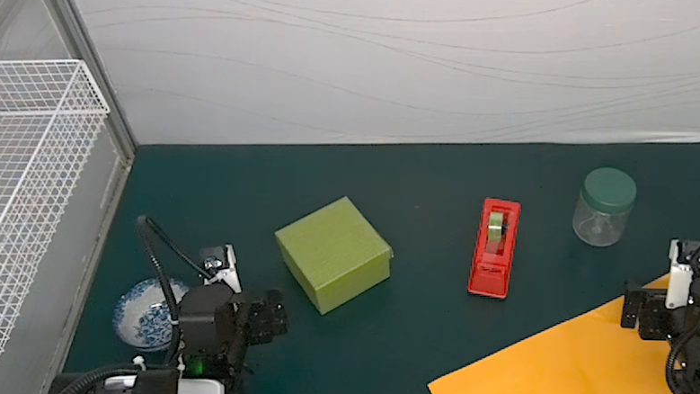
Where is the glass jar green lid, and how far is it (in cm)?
(604, 200), 103.5 cm
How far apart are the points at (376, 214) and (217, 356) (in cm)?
37.8
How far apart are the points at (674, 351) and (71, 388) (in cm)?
66.9
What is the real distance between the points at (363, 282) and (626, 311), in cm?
38.6
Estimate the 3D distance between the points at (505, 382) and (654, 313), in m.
0.23
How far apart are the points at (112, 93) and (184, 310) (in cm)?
60.8
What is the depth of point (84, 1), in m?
1.02
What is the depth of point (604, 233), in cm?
111.2
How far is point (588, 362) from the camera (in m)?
0.99
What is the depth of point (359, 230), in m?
1.04
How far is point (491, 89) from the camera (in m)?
1.18
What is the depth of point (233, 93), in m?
1.17
